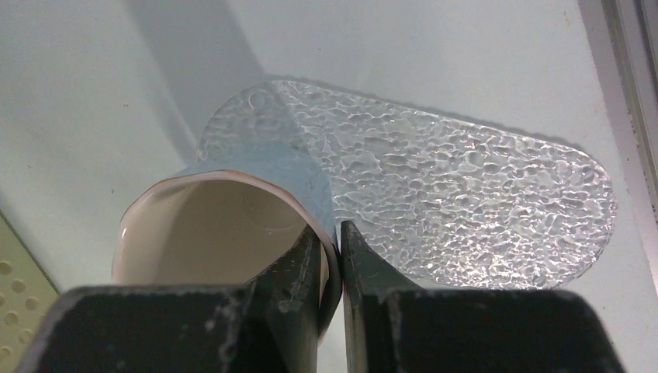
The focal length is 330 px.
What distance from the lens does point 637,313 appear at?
0.853 feet

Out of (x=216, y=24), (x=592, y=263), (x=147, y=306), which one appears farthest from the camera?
(x=592, y=263)

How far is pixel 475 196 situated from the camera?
0.760ft

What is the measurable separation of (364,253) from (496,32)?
177mm

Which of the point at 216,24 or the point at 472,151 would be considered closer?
the point at 216,24

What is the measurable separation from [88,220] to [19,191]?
0.047m

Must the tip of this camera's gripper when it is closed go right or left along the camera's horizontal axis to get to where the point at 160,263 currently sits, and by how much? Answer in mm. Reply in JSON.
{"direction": "left", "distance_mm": 69}

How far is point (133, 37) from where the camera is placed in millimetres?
202

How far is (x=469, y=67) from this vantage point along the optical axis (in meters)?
0.208

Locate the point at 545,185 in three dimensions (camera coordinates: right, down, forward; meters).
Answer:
(0.149, -0.002, 0.230)

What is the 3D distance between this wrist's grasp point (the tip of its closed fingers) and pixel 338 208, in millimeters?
85

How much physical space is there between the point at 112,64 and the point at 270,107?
10.1cm

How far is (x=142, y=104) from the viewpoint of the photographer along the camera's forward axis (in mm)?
213

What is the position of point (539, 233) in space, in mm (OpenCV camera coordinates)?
(151, 33, 240)

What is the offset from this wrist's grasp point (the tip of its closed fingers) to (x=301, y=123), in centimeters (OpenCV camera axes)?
(-1.9, -5.9, 6.7)

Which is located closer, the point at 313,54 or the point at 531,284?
the point at 313,54

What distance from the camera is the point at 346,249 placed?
0.113m

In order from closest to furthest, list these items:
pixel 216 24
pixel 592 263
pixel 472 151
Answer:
pixel 216 24, pixel 472 151, pixel 592 263

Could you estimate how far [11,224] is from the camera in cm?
23.4

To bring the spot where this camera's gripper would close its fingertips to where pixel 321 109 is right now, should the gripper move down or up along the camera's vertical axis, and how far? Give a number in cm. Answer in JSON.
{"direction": "up", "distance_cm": 6.7}

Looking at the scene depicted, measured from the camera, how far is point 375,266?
3.61 inches

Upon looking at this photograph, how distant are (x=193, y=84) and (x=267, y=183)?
133mm

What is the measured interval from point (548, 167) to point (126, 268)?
25.0cm

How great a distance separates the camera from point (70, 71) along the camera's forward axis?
20.7 centimetres

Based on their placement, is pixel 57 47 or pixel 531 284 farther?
pixel 531 284

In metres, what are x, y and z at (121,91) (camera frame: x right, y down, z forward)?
(-0.134, -0.062, 0.211)

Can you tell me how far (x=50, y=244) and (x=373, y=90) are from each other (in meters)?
0.255
